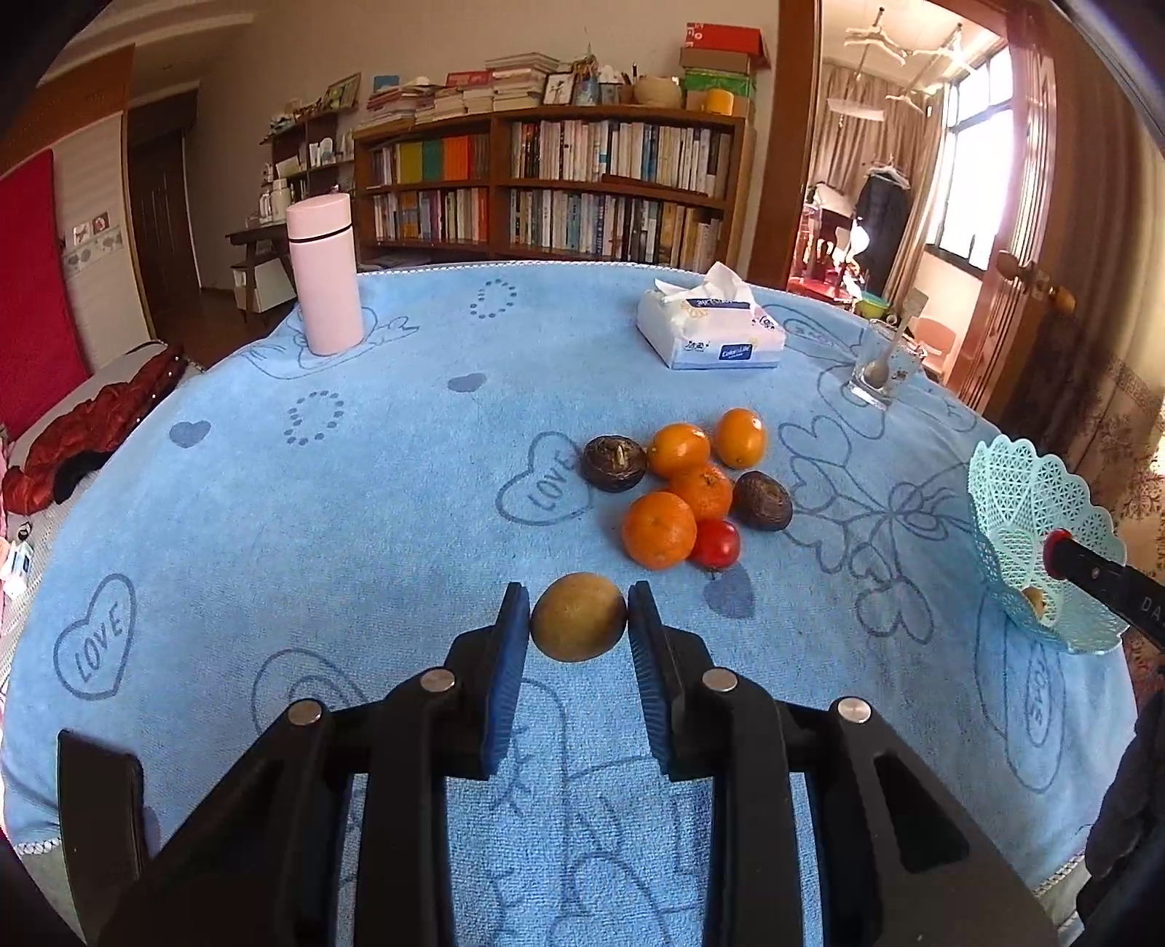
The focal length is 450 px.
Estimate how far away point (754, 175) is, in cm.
109.1
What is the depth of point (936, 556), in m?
0.242
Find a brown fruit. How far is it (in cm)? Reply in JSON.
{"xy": [612, 458], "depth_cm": 26.5}
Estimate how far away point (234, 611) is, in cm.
17.6
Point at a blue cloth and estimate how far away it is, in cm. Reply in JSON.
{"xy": [305, 524], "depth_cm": 22.8}
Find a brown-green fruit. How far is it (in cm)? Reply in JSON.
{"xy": [580, 616], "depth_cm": 11.8}
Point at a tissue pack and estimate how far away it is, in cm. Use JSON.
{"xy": [713, 323], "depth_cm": 37.2}
